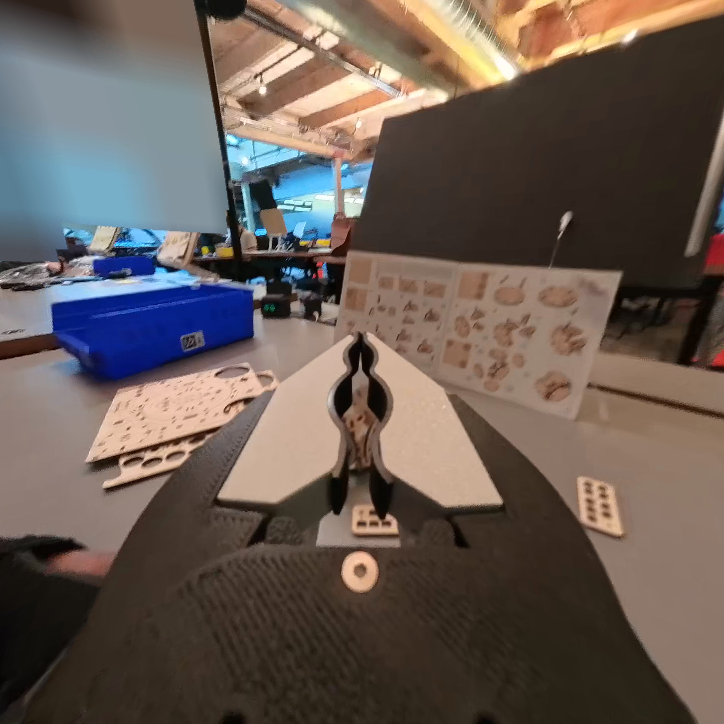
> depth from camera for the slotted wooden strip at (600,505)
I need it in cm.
Close to 23.8 cm.
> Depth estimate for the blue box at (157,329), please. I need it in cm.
50.1 cm, roughly.
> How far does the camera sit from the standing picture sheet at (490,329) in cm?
Estimated at 40.5 cm.
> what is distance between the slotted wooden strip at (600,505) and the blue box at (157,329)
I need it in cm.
Straight line: 61.0 cm.
